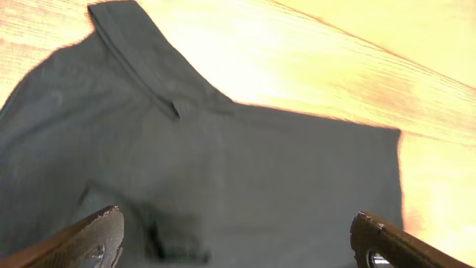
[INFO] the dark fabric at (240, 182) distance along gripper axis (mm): 183
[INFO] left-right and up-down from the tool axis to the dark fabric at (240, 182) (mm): 2 to the right, then 121 down
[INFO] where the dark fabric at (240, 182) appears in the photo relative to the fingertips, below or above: above
